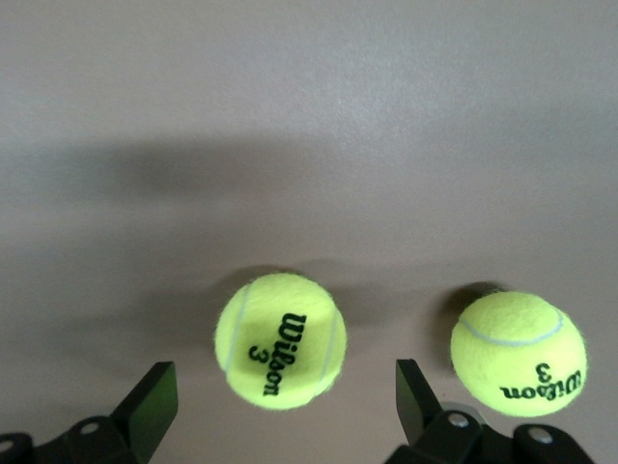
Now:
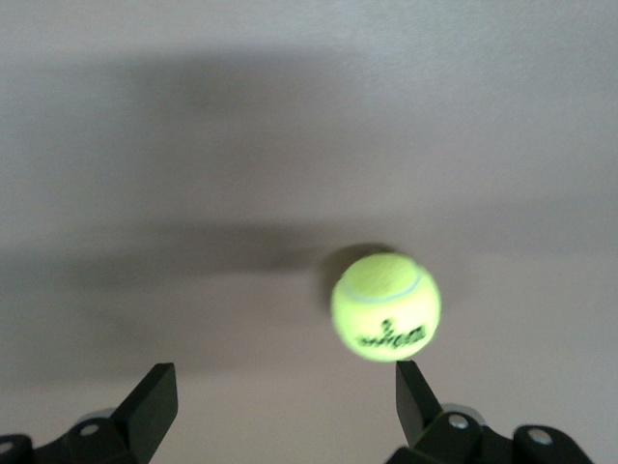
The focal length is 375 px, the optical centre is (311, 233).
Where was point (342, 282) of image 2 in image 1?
[473, 324]
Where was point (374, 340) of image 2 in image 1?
[528, 389]
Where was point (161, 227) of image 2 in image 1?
[257, 272]
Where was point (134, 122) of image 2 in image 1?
[241, 154]
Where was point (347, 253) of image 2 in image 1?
[457, 295]
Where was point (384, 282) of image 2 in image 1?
[528, 320]
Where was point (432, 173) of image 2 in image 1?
[547, 203]
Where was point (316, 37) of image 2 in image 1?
[437, 66]
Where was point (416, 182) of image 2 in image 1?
[531, 213]
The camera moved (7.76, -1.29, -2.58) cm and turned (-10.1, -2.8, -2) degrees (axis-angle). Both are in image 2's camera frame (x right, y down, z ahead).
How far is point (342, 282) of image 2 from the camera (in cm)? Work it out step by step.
Same point in image 1: (473, 324)
Lens distortion: small
Corrected for the turn = (473, 324) rotated by (10.1, 2.8, 2) degrees = (488, 263)
Shift in x = 488 − 342 = 146 px
Pixels from centre = 488 − 311 = 177 px
Depth = (focal length × move right − pixels from centre × move ahead) / shift = (375 × 7.76 − 177 × (-2.58)) / 146 = (2910 − (-456.66)) / 146 = 3366.66 / 146 = 23.1 cm
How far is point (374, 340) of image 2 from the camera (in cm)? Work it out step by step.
Same point in image 1: (528, 389)
Lens distortion: small
Corrected for the turn = (528, 389) rotated by (10.1, 2.8, 2) degrees = (535, 327)
Shift in x = 535 − 374 = 161 px
Pixels from centre = 535 − 311 = 224 px
Depth = (focal length × move right − pixels from centre × move ahead) / shift = (375 × 7.76 − 224 × (-2.58)) / 161 = (2910 − (-577.92)) / 161 = 3487.92 / 161 = 21.7 cm
